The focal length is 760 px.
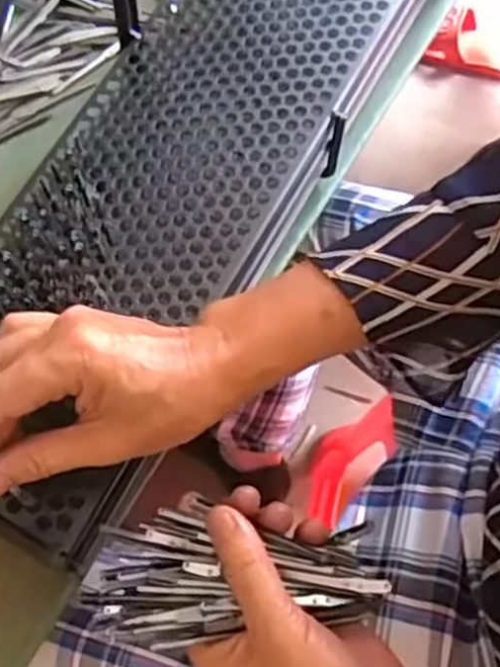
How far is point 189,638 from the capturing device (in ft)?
1.089

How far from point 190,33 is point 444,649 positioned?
40.7cm

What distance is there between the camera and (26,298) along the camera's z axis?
0.412 m

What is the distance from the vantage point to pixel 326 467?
94.6cm

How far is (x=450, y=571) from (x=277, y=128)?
279 mm

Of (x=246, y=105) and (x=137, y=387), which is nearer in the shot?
(x=137, y=387)

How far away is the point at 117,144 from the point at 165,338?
6.59 inches

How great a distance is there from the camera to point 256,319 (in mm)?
345

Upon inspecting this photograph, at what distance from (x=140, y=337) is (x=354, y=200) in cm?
33.8

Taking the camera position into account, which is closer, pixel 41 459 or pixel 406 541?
pixel 41 459

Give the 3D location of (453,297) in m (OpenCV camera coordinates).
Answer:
(0.089, -0.016, 0.353)

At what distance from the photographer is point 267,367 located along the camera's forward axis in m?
0.344

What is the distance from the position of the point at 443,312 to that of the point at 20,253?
9.03 inches

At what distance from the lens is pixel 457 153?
52.50 inches

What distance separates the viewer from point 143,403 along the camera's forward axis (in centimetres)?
32.2

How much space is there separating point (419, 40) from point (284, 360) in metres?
0.348

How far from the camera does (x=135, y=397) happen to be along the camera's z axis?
0.319m

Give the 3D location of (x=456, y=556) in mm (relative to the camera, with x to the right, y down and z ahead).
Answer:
(117, 130, 457)

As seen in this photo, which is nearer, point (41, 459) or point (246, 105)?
point (41, 459)

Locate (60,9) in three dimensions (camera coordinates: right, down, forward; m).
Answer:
(-0.152, -0.258, 0.596)

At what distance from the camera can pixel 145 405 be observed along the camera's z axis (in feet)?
1.058
